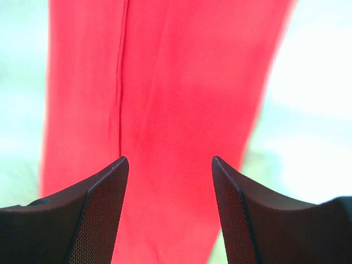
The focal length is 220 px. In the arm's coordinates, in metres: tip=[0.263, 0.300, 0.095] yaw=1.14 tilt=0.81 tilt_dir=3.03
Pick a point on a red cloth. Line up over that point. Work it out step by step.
Red cloth: pixel (165, 82)
Going straight down, the gripper lands at: (196, 142)
Error right in the picture ~ -0.032 m
Error up in the picture ~ 0.063 m
Picture right, in the arm's axes = (cos(yaw), sin(yaw)) = (cos(1.14), sin(1.14)) = (0.418, 0.909)
Picture up, in the arm's axes = (-sin(yaw), cos(yaw)) = (-0.909, 0.418)
Move = error right * picture right + error up * picture up = -0.032 * (0.418, 0.909) + 0.063 * (-0.909, 0.418) = (-0.071, -0.003) m
New position = tip + move = (0.263, 0.300) + (-0.071, -0.003) = (0.192, 0.297) m
Length of the move = sqrt((-0.071)**2 + (-0.003)**2) = 0.071 m
Lined up before the move (within 0.02 m)? 0.071 >= 0.02, so no
